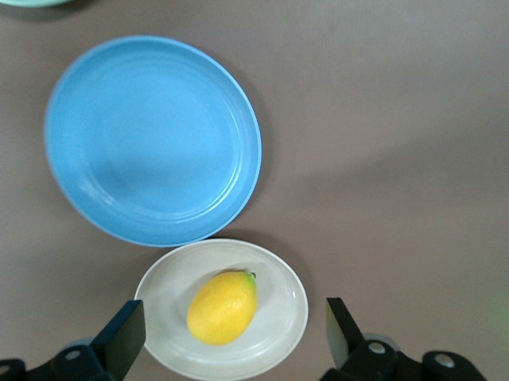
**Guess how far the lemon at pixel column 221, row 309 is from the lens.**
I'd say 296 millimeters.

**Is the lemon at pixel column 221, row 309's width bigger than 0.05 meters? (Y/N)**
Y

